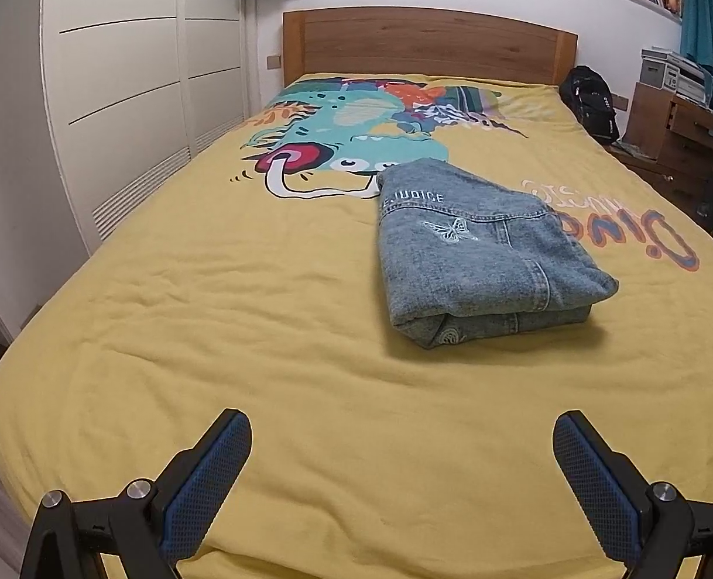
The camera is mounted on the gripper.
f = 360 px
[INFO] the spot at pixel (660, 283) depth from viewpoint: 38.8 cm
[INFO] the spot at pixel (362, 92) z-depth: 135.5 cm
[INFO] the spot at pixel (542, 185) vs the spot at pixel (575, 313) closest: the spot at pixel (575, 313)
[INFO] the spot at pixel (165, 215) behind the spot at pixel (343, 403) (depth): 31.3 cm
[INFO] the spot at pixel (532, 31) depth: 132.6 cm
